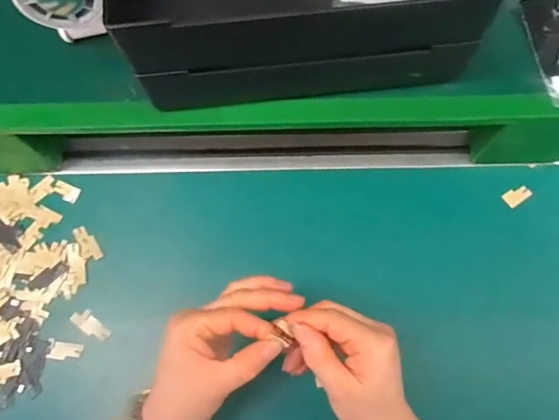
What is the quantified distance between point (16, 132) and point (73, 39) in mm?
93

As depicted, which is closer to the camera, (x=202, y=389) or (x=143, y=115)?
(x=202, y=389)

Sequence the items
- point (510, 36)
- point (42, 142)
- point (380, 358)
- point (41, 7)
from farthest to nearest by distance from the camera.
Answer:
point (42, 142), point (510, 36), point (41, 7), point (380, 358)

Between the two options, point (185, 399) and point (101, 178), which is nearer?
point (185, 399)

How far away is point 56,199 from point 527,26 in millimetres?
472

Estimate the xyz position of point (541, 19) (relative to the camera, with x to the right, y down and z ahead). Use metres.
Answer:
(0.226, -0.164, 0.407)

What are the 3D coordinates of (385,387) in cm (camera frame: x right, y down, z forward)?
(7.1, 11.8, 31.9)

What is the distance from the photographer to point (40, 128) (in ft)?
1.378

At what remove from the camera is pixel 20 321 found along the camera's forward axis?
0.462 m

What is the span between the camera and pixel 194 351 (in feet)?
1.071

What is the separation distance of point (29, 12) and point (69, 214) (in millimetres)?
204

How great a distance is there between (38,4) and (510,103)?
0.374m

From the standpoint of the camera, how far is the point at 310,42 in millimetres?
380

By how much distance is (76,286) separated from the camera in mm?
474

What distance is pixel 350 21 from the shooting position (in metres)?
0.372

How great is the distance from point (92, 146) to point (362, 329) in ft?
1.120

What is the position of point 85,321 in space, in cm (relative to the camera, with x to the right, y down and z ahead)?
(-18.4, 10.6, 46.5)

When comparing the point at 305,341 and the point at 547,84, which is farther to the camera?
the point at 547,84

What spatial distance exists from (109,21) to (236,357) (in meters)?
0.226

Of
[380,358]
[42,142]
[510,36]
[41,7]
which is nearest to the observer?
[380,358]

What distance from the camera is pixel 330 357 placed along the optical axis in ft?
1.058

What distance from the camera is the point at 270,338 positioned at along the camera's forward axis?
325 millimetres

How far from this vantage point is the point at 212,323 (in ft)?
1.086
